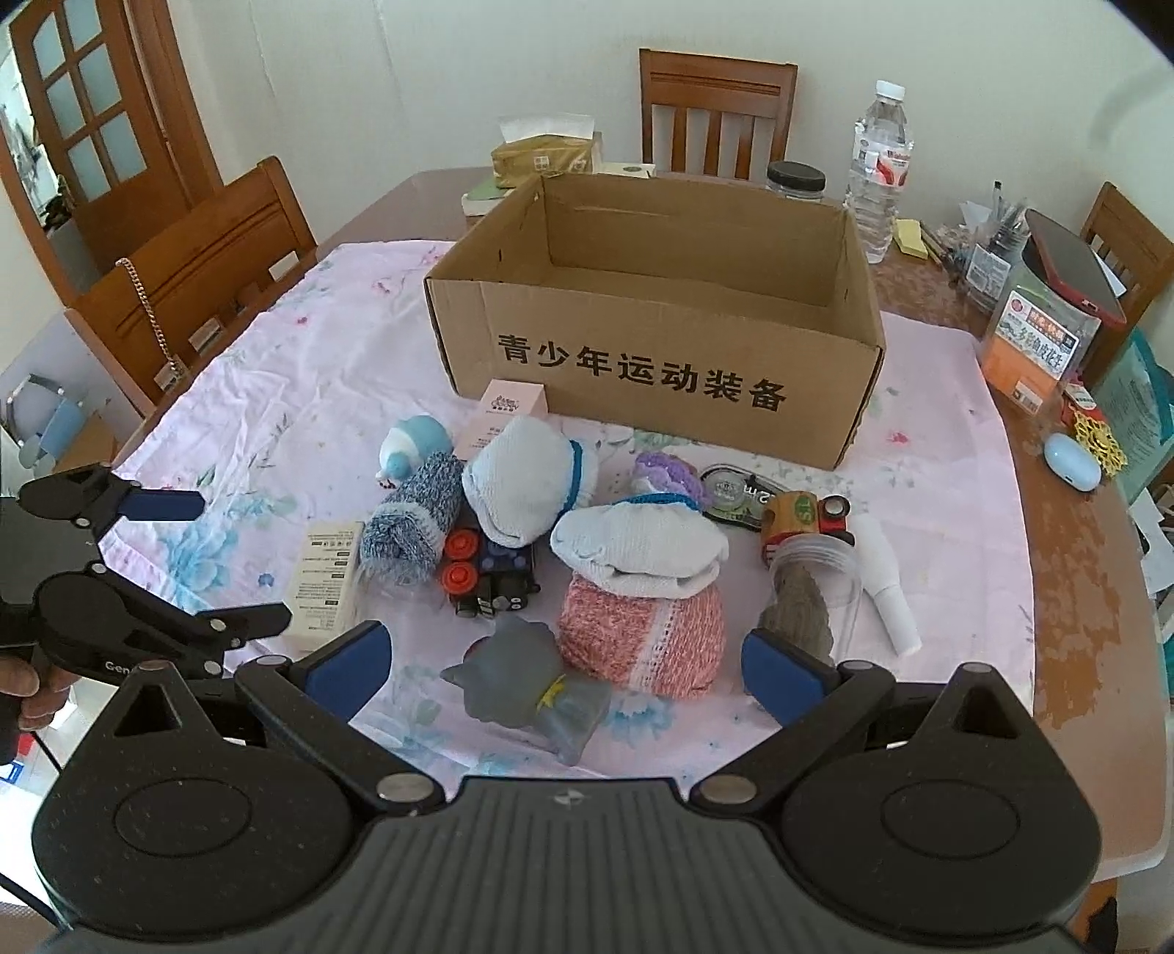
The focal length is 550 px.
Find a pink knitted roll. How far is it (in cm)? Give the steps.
Pixel: (662, 647)
Edge pixels: (559, 630), (724, 643)
Span in pixels = √((724 − 559)² + (643 − 630)²) = 166 px
Actual span ≈ 8.1 cm
Depth = focal length × actual span / span in pixels = 550 × 8.1 / 166 = 26.8 cm
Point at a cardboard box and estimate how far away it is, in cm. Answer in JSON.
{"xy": [748, 346], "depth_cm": 28.9}
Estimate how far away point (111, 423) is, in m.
1.23
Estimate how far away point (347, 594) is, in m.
0.29
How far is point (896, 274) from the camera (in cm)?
50.5
